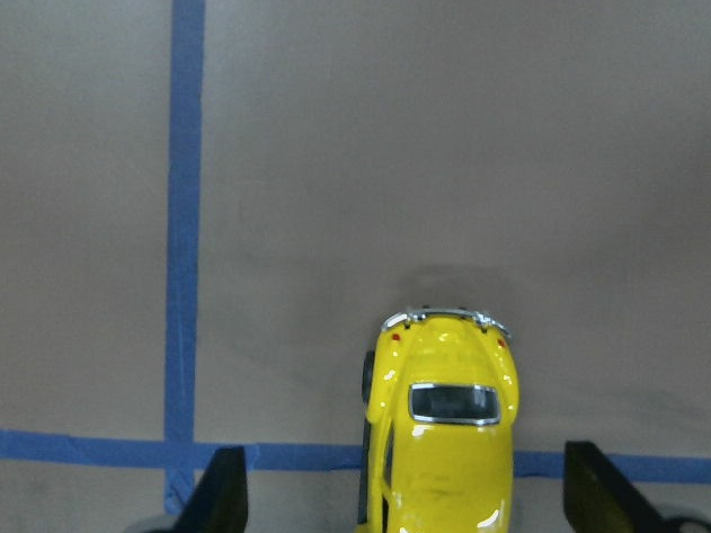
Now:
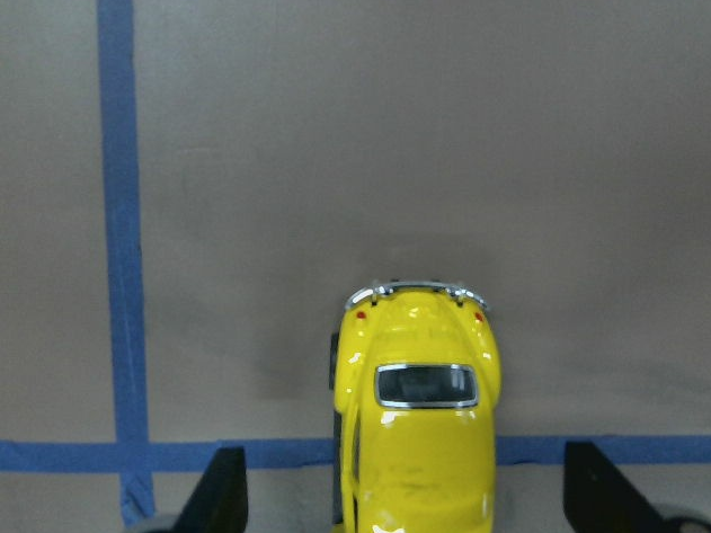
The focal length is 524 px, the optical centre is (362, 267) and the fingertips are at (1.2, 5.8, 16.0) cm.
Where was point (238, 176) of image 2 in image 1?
[289, 207]
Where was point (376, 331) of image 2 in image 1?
[410, 353]
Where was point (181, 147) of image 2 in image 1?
[240, 179]
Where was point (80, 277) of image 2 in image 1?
[141, 291]
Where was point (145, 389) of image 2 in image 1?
[194, 393]
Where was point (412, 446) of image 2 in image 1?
[440, 456]
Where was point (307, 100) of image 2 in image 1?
[354, 142]
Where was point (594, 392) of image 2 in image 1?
[599, 414]
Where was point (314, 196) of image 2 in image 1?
[356, 227]
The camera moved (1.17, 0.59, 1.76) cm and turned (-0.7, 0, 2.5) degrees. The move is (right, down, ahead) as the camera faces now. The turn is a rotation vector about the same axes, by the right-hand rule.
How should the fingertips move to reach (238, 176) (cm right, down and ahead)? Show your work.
Same point in image 1: (289, 207)
Lens distortion: small
Corrected for the turn = (289, 207) rotated by (0.7, 0, -2.5) degrees = (286, 204)
Shift in x = 286 - 238 = 48 px
Pixels from centre = 286 - 362 = -76 px
Depth = (focal length * move right - pixels from centre * move ahead) / shift = (524 * 1.17 - (-76) * 1.76) / 48 = (613.08 - (-133.76)) / 48 = 746.84 / 48 = 15.6 cm
Right of the camera = (x - centre x) * depth / focal length = (238 - 362) * 15.6 / 524 = -3.7 cm
Down from the camera = (y - centre y) * depth / focal length = (176 - 267) * 15.6 / 524 = -2.7 cm
From the fingertips = (right, down, depth) - fingertips = (-3.7, -2.7, 15.6) - (1.2, 5.8, 16.0) = (-4.9, -8.5, -0.4) cm
Is that point where the fingertips would close? no
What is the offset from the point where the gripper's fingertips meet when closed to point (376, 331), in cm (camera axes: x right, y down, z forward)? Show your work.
Same point in image 1: (410, 353)
Lens distortion: small
Corrected for the turn = (410, 353) rotated by (0.7, 0, -2.5) degrees = (413, 344)
Shift in x = 413 - 376 = 37 px
Pixels from centre = 413 - 362 = 51 px
Depth = (focal length * move right - pixels from centre * move ahead) / shift = (524 * 1.17 - 51 * 1.76) / 37 = (613.08 - 89.76) / 37 = 523.32 / 37 = 14.1 cm
Right of the camera = (x - centre x) * depth / focal length = (376 - 362) * 14.1 / 524 = 0.4 cm
Down from the camera = (y - centre y) * depth / focal length = (331 - 267) * 14.1 / 524 = 1.7 cm
From the fingertips = (right, down, depth) - fingertips = (0.4, 1.7, 14.1) - (1.2, 5.8, 16.0) = (-0.8, -4.1, -1.9) cm
Is that point where the fingertips would close? no
